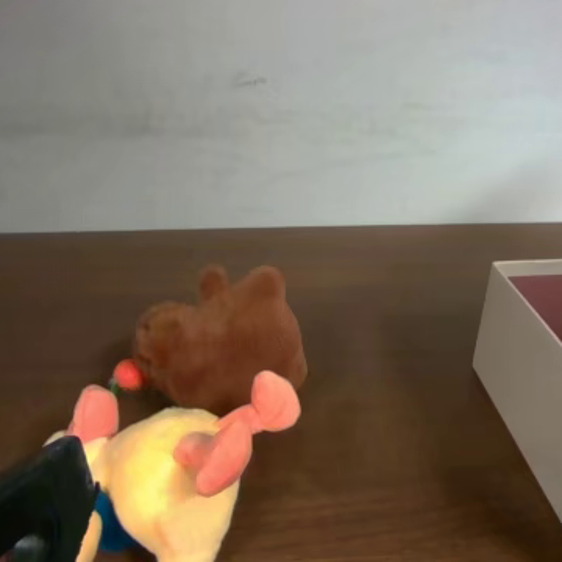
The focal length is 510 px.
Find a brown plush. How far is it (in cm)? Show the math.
Location: (213, 342)
Edge pixels: (139, 369), (293, 312)
Span in the image = √((293 - 139)² + (369 - 312)²) = 164 px
Actual span ≈ 11.2 cm
Depth = focal length × actual span / span in the image = 510 × 11.2 / 164 = 34.8 cm
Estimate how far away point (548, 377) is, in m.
0.28
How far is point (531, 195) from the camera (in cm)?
63.9
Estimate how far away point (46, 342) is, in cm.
41.3
